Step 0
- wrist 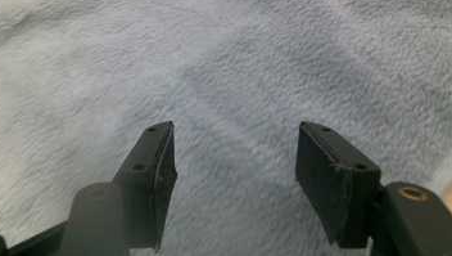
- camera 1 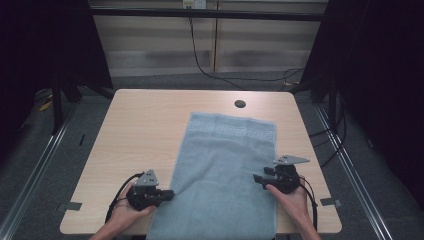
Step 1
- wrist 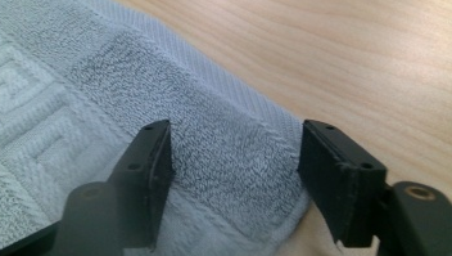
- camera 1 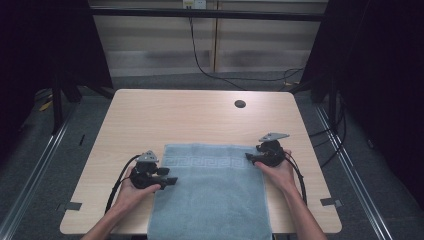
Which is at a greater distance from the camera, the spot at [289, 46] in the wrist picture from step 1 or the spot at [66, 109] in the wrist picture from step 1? The spot at [289, 46] in the wrist picture from step 1 is more distant.
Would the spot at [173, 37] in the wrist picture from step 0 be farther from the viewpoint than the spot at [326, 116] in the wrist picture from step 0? Yes
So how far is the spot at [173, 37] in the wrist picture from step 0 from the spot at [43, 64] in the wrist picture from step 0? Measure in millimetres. Somewhere around 94 mm.
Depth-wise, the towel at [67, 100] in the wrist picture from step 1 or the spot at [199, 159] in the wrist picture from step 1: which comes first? The spot at [199, 159] in the wrist picture from step 1, it seems.
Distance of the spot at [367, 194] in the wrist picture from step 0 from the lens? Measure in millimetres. That's 70 mm.
